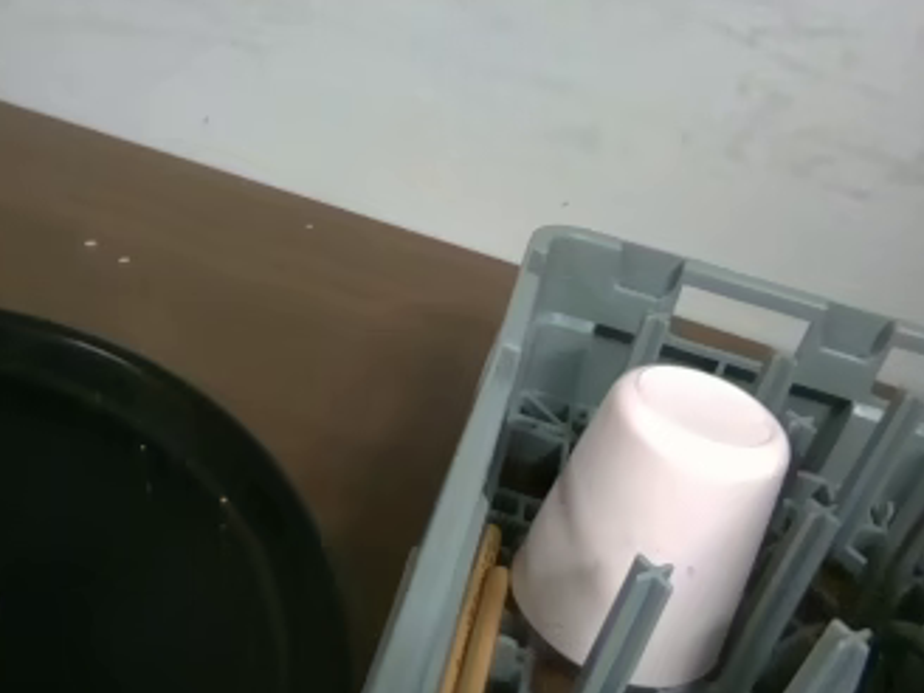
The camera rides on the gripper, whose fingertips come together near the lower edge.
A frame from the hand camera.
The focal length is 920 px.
**What lateral offset separates the pink cup from the gripper's fingertips? (in mm)**
76mm right.

**Along the approach direction, how far must the gripper still advance to reach the pink cup? (in mm)**
About 153mm.

